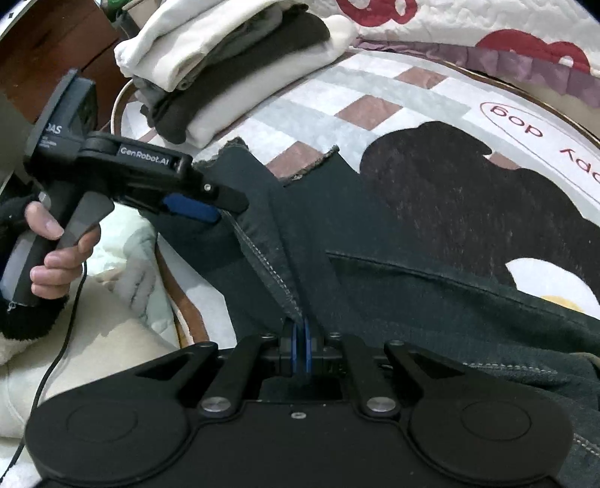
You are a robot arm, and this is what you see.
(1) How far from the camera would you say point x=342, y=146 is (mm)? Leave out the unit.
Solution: 310
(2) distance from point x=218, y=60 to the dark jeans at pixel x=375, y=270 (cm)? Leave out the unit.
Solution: 39.2
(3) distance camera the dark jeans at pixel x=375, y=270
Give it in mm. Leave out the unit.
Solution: 208
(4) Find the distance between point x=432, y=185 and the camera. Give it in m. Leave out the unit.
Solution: 0.245
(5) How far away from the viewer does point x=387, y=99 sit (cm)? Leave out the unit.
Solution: 33.3
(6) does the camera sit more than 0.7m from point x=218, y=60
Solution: No.
